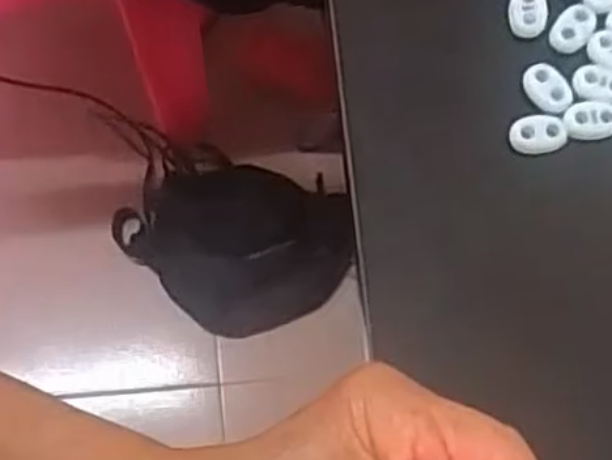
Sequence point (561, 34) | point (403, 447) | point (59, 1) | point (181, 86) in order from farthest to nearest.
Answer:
point (181, 86), point (59, 1), point (561, 34), point (403, 447)

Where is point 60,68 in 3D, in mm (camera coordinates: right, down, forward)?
(-292, -189, 1004)

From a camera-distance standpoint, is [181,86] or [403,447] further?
[181,86]

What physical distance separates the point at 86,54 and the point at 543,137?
0.740 m

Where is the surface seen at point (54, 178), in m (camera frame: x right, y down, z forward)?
(-0.363, -0.073, 1.197)

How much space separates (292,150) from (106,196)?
0.265m

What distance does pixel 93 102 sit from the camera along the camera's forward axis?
3.532ft

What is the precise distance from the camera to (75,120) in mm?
1113

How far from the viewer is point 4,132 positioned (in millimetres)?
1147

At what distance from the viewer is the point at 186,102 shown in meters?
1.091

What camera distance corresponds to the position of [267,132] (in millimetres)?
1155

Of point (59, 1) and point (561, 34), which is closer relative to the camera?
point (561, 34)

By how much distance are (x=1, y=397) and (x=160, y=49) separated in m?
0.773

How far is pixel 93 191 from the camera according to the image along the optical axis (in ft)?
3.812

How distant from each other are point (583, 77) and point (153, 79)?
0.765 m

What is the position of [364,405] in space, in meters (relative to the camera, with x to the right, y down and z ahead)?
(0.016, 0.051, 0.238)

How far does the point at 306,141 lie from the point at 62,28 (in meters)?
0.370

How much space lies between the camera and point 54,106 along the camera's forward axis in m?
1.084

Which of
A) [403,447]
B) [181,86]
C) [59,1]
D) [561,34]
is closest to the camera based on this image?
[403,447]

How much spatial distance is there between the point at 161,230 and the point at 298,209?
0.188 m

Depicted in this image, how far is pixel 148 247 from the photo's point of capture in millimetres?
1133

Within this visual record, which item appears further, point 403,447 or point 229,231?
point 229,231

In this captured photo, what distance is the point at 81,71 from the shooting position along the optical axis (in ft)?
3.312
